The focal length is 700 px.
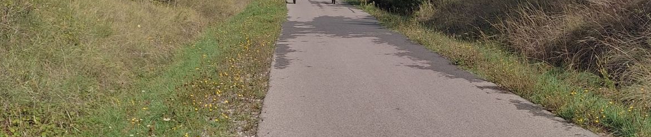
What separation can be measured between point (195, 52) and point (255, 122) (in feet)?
17.0

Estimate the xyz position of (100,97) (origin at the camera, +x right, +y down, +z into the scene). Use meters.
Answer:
(-2.25, 0.29, 7.29)

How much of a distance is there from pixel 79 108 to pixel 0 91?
2.14 ft

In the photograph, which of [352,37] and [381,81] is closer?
[381,81]

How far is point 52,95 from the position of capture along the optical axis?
22.2 ft

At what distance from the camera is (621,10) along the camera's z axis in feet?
31.1

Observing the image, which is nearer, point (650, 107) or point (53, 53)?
point (650, 107)

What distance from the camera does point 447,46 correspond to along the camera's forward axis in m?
12.1

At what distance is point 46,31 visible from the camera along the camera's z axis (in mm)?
9164

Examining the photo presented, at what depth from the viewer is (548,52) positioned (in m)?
10.1

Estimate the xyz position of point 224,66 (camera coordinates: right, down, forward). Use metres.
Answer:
(-1.34, -0.03, 9.58)

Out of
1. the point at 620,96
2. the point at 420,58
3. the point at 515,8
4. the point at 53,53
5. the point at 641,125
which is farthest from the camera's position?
the point at 515,8

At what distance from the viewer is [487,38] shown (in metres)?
13.0

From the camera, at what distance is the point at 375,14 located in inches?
900

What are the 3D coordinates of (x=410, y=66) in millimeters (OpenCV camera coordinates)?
(1219, -28, 9971)

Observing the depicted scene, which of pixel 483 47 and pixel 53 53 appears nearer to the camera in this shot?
pixel 53 53

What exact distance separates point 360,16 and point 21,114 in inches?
670

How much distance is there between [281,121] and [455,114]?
1593mm

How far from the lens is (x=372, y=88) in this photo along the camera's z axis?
7.99 m

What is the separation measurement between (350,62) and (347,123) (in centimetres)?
443

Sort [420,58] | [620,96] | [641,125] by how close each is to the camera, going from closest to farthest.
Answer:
[641,125], [620,96], [420,58]

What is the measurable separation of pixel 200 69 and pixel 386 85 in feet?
8.50

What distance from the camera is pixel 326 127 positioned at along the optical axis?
19.7 ft
